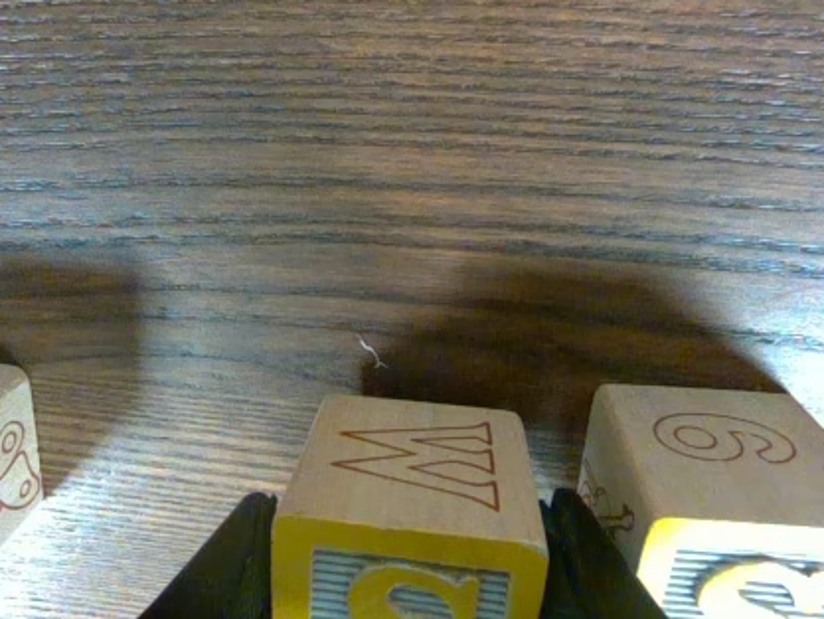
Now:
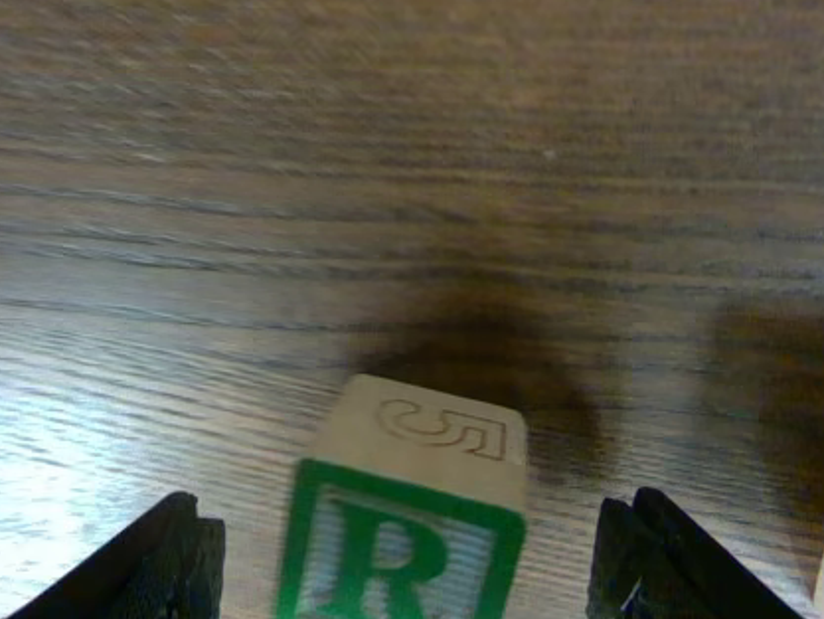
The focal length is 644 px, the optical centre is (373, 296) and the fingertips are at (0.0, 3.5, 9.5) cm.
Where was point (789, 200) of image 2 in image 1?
[182, 148]
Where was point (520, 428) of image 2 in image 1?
[12, 384]
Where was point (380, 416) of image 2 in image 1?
out of view
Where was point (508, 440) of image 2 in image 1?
out of view
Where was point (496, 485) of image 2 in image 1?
out of view
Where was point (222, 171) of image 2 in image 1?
out of view
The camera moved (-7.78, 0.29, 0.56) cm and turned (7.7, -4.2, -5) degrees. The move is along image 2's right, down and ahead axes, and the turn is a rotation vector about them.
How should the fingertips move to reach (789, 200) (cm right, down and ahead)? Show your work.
Match in image 1: (182, 148)
Lens distortion: small
With the camera's turn undone = (182, 148) rotated by (-7.7, 4.2, 5) degrees = (245, 225)
Parallax in x = 245 − 789 = -544 px
Pixels from centre = 245 − 373 = -128 px
Depth = (focal length × move right − pixels from centre × move ahead) / parallax = (644 × (-7.78) − (-128) × 0.56) / (-544) = (-5010.32 − (-71.68)) / (-544) = -4938.64 / (-544) = 9.1 cm
Right of the camera = (x − centre x) × depth / focal length = (789 − 373) × 9.1 / 644 = 5.9 cm
Down from the camera = (y − centre y) × depth / focal length = (200 − 296) × 9.1 / 644 = -1.4 cm
From the fingertips = (right, down, depth) − fingertips = (5.9, -1.4, 9.1) − (0.0, 3.5, 9.5) = (5.9, -4.9, -0.4) cm
Would the fingertips close on that exact spot? no
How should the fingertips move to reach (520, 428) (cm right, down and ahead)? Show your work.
Match in image 1: (12, 384)
Lens distortion: small
With the camera's turn undone = (12, 384) rotated by (-7.7, 4.2, 5) degrees = (54, 439)
Parallax in x = 54 − 520 = -466 px
Pixels from centre = 54 − 373 = -319 px
Depth = (focal length × move right − pixels from centre × move ahead) / parallax = (644 × (-7.78) − (-319) × 0.56) / (-466) = (-5010.32 − (-178.64)) / (-466) = -4831.68 / (-466) = 10.4 cm
Right of the camera = (x − centre x) × depth / focal length = (520 − 373) × 10.4 / 644 = 2.4 cm
Down from the camera = (y − centre y) × depth / focal length = (428 − 296) × 10.4 / 644 = 2.1 cm
From the fingertips = (right, down, depth) − fingertips = (2.4, 2.1, 10.4) − (0.0, 3.5, 9.5) = (2.4, -1.4, 0.9) cm
Would the fingertips close on that exact spot? maybe
